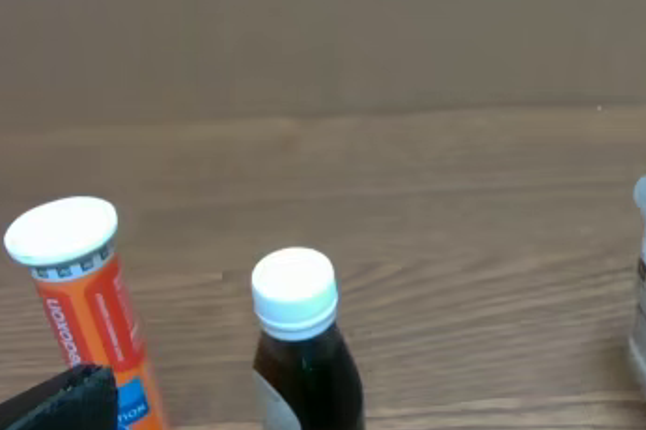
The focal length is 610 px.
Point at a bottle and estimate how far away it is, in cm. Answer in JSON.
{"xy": [303, 369], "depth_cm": 21.9}
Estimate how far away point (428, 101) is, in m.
0.618
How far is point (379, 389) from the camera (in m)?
0.311
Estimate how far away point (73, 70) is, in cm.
56.9
